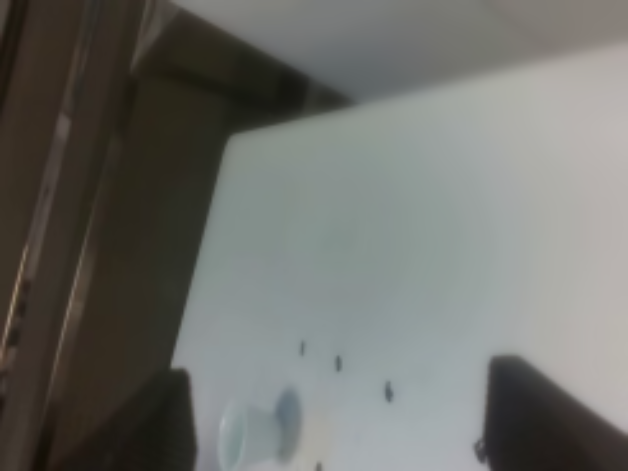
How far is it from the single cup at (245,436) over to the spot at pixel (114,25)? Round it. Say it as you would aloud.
one hundred thirty-five centimetres

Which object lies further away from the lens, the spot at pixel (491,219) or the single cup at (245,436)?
the single cup at (245,436)

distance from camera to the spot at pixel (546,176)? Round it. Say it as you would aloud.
twenty-eight centimetres

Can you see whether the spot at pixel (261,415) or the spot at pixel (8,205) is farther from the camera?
the spot at pixel (8,205)

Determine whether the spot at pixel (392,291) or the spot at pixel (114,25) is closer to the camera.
the spot at pixel (392,291)

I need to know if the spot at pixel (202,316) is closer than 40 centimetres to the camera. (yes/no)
no

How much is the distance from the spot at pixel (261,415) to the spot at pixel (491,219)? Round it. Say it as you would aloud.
twenty-five centimetres

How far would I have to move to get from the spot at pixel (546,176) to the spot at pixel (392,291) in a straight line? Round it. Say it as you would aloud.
thirteen centimetres

